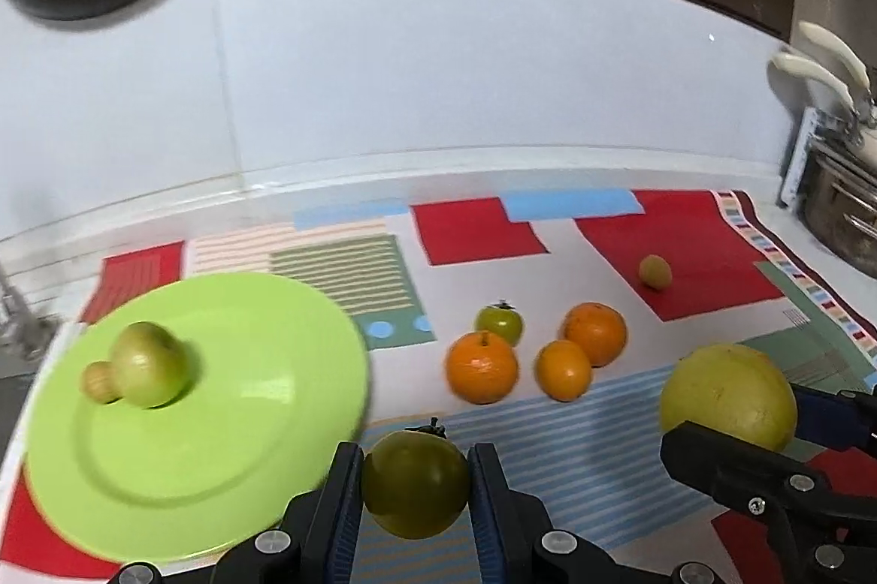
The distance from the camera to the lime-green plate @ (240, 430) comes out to 23.7 cm.
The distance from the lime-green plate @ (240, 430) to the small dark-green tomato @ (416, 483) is 16.1 cm.
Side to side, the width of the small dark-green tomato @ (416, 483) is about 2.9 cm.
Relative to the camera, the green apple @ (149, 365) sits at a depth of 22.5 cm.
